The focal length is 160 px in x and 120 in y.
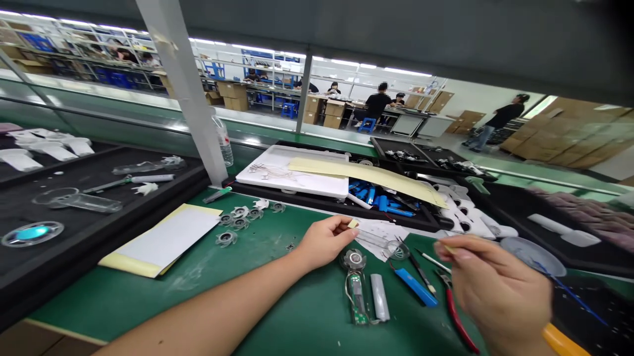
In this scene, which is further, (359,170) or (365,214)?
(359,170)

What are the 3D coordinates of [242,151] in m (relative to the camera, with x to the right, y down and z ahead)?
(-0.376, -0.176, 0.792)

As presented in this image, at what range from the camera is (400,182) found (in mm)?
450

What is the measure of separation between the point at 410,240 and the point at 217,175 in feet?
1.638

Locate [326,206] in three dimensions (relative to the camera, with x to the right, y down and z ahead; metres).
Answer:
(0.026, 0.091, 0.382)

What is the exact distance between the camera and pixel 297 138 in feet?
3.154

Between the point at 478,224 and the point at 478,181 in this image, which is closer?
the point at 478,224

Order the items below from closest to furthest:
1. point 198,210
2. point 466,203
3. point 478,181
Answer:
point 198,210, point 466,203, point 478,181

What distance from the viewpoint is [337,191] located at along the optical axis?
1.219 feet

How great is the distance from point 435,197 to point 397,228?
0.206 metres

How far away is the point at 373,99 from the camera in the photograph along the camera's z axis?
11.238 feet

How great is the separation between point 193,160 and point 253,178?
0.611ft

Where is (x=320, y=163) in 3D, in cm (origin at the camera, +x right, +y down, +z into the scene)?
(1.3, -5.6, 46.3)

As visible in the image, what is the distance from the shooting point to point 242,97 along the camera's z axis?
12.698 ft

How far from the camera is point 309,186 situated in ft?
1.251

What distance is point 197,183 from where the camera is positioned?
0.374 m

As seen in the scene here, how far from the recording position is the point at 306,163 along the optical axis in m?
0.460

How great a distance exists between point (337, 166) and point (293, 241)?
278 mm

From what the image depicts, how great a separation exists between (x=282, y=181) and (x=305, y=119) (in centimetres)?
352.2

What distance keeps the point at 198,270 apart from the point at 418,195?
0.534 metres

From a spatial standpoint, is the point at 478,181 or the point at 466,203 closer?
the point at 466,203

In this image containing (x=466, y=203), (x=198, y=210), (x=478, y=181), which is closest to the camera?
(x=198, y=210)

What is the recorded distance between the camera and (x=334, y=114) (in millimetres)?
3559
